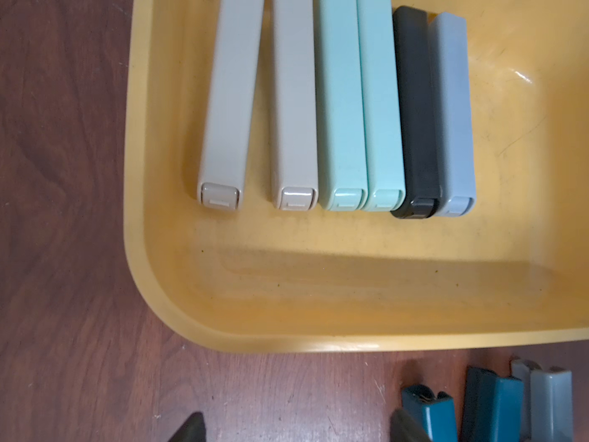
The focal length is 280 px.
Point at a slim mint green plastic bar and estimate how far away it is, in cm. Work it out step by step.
Pixel: (339, 86)
Edge pixels: (316, 105), (362, 104)
Size in pixels = √((362 − 316)² + (105 − 104)²) = 46 px
Actual size ≈ 3.1 cm
Depth = focal length × actual size / size in pixels = 280 × 3.1 / 46 = 18.9 cm
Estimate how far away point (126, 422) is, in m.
0.174
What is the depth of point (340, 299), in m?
0.213
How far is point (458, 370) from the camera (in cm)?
24.1
